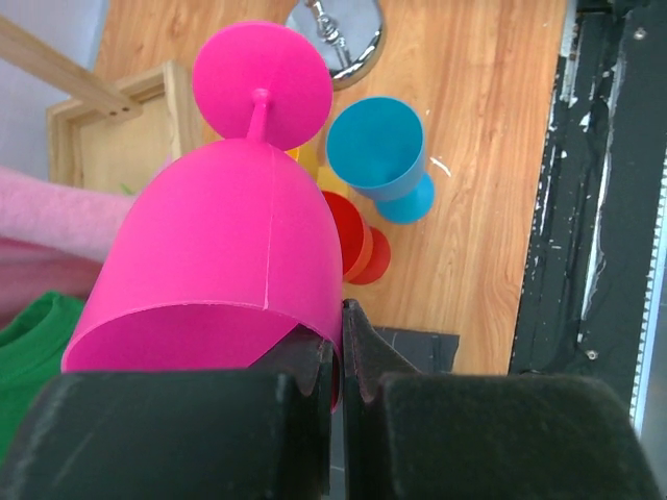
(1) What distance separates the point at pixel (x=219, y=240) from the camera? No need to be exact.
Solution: roughly 10 cm
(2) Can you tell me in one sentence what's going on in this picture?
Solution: A dark gripper holds a pink plastic goblet by its rim above a wood-look surface, with more colorful goblets, a round metal object, a wooden frame and some fabric nearby.
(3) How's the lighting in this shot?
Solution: Bright and fairly even
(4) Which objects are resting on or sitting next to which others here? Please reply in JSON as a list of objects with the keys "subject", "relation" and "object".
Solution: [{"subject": "blue goblet", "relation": "next to", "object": "red goblet"}, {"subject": "blue goblet", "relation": "on", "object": "wood-look surface"}, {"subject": "red goblet", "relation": "on", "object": "wood-look surface"}, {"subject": "green fabric", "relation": "next to", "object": "pink fabric"}]
